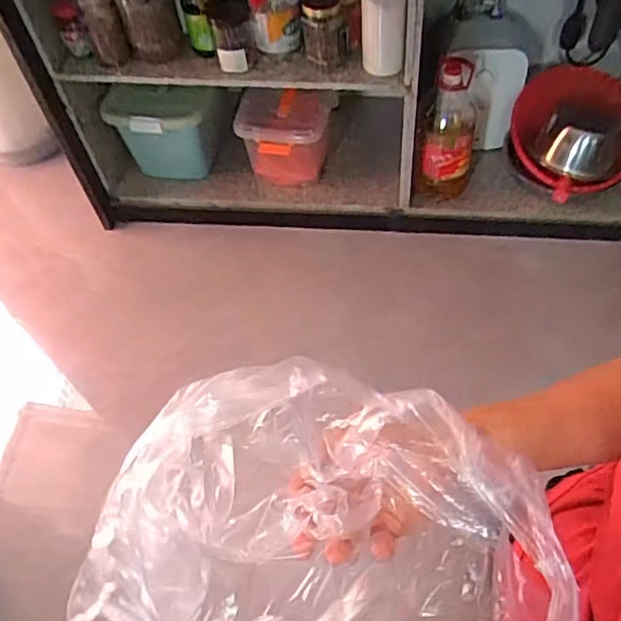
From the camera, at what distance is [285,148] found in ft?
5.454

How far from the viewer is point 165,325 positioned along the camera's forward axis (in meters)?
1.507

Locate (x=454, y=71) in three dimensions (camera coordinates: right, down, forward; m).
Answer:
(0.359, -0.569, 1.498)

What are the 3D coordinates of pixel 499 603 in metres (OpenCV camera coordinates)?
(0.118, 0.183, 0.330)

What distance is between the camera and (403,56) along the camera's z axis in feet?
4.744

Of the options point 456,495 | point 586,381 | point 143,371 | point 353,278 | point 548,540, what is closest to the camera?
point 548,540

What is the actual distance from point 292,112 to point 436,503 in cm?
139.3

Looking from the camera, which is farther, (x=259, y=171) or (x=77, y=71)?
(x=259, y=171)

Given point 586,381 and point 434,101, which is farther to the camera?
point 434,101

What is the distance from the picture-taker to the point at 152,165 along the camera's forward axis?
171.8 centimetres

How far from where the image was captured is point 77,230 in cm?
180.4

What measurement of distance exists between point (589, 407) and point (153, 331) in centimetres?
125.8

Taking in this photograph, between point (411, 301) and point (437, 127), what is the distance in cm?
45.6

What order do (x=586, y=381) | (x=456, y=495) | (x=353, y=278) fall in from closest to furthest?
(x=456, y=495) < (x=586, y=381) < (x=353, y=278)

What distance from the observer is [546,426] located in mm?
393

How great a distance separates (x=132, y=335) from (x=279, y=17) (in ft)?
2.632

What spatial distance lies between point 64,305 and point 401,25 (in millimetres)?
1087

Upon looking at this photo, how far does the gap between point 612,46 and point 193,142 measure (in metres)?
1.204

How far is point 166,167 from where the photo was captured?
1.724 metres

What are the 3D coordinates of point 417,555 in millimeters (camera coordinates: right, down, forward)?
(71, 164, 362)

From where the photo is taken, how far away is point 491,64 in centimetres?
164.3

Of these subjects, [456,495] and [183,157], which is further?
[183,157]

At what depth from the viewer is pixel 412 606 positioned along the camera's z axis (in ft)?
1.153
